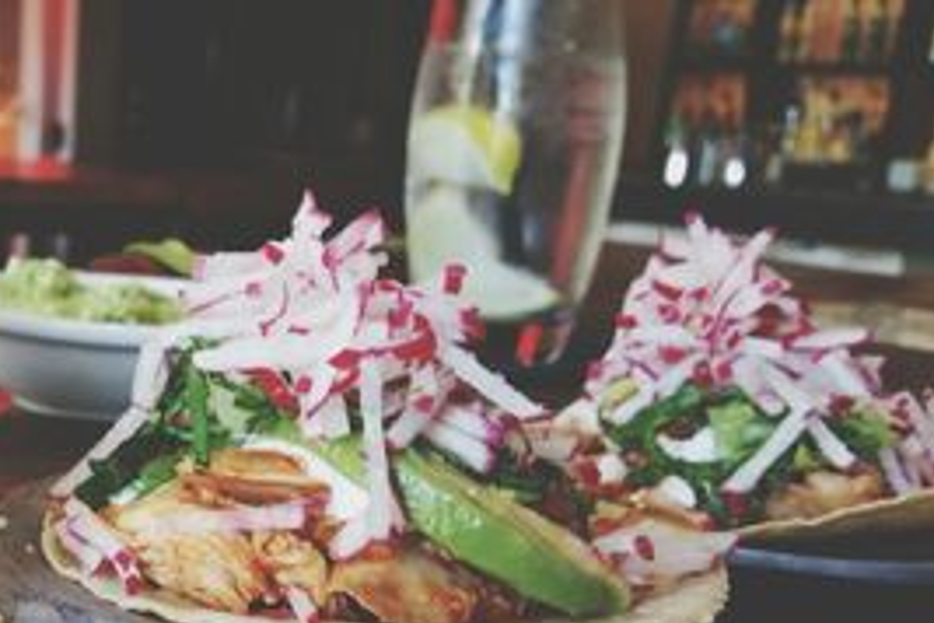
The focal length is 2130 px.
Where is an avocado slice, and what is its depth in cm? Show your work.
Pixel: (487, 530)
Edges: (288, 425), (624, 607)
Size in pixels = √((624 - 288)² + (607 - 425)²) = 382 px
True size ≈ 7.8 cm
Depth = focal length · true size / size in pixels = 2130 · 7.8 / 382 = 43.5 cm
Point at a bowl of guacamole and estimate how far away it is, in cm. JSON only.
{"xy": [54, 330], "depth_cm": 61.3}
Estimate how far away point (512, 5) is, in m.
0.848
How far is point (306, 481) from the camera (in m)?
0.462
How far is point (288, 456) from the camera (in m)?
0.471
